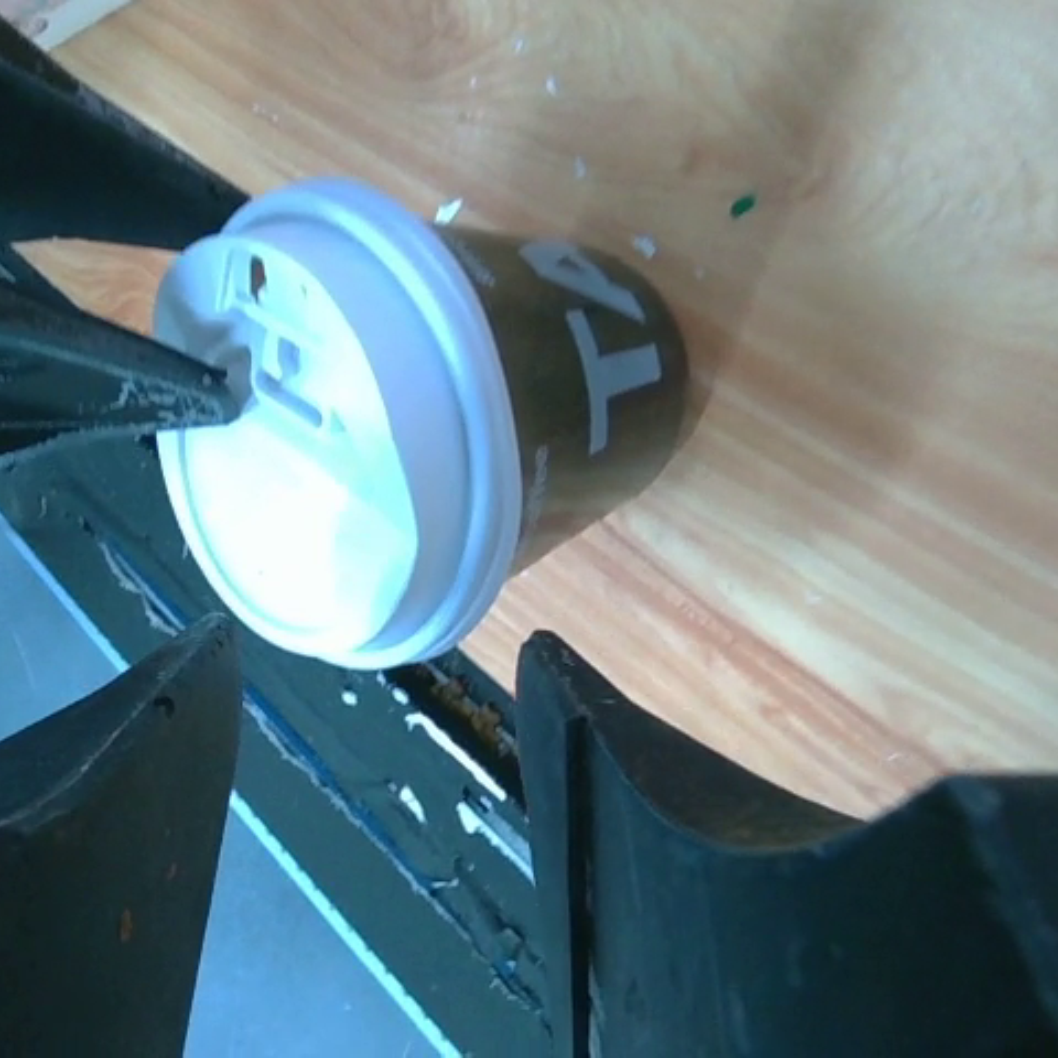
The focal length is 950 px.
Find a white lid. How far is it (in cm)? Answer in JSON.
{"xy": [342, 494], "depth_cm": 16.1}
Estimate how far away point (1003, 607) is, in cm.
19.0
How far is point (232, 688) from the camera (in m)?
0.14
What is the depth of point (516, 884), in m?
0.31
